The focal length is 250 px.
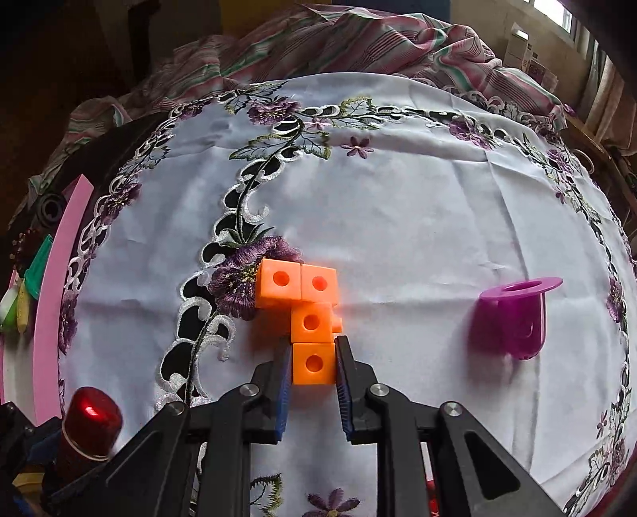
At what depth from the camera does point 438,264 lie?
14.4cm

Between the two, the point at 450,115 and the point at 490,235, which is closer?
the point at 490,235

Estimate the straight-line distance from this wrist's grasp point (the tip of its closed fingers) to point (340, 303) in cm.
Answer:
2.7

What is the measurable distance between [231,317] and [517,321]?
0.541ft

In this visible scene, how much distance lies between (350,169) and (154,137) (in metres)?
0.278

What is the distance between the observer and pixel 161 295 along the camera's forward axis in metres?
0.143

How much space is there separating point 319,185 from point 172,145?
200mm

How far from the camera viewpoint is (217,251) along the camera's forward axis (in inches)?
6.16

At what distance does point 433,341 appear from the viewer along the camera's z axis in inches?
4.85

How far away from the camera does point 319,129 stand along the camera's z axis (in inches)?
8.38

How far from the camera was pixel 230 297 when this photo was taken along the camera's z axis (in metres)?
0.141

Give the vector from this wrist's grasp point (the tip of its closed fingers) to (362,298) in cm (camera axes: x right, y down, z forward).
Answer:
(2.7, -2.4, 0.9)

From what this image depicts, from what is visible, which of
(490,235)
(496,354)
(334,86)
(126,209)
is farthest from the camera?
(334,86)

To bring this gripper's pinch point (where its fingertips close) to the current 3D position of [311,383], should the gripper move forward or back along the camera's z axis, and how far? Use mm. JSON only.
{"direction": "back", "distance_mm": 26}

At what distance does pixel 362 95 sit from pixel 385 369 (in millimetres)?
307

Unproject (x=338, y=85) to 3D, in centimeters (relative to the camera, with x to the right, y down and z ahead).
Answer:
(3.4, -25.9, 25.2)

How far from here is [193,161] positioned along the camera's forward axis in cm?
20.4

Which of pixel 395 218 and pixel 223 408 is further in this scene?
pixel 395 218

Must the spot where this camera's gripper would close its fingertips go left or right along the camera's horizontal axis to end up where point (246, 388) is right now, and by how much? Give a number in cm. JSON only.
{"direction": "left", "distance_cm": 2.5}

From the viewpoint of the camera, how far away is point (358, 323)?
0.431 feet

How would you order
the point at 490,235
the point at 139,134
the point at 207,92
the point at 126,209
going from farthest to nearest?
the point at 207,92 → the point at 139,134 → the point at 126,209 → the point at 490,235

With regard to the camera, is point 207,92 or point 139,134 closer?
point 139,134

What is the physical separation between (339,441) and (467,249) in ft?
0.485

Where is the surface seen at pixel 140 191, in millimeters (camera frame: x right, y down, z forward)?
(-176, -89, 193)

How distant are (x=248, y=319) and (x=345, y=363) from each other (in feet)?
0.214

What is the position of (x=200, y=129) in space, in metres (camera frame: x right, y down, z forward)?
(-0.137, -0.181, 0.234)

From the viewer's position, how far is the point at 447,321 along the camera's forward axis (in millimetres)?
127
